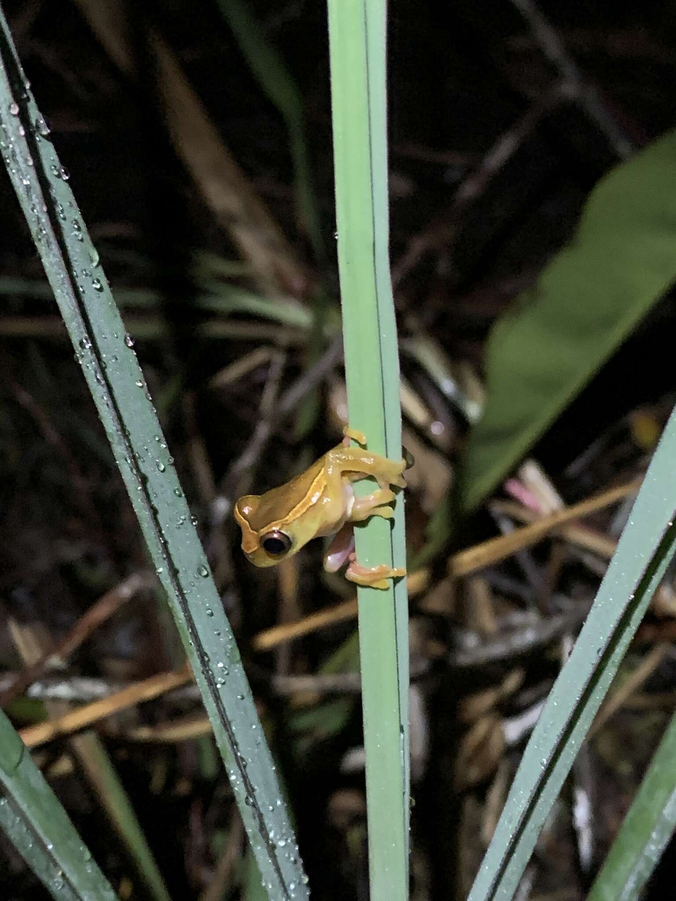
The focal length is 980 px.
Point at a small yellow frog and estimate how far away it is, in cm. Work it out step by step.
Pixel: (323, 511)
Opposite edges: (241, 545), (409, 464)
Span in the image = sqrt((409 - 241)^2 + (545 - 464)^2) = 187 px
Real span ≈ 2.4 cm
Depth = focal length * real span / span in the image = 980 * 2.4 / 187 = 12.6 cm
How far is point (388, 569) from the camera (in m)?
0.11
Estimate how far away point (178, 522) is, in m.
0.10
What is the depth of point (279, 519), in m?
0.13
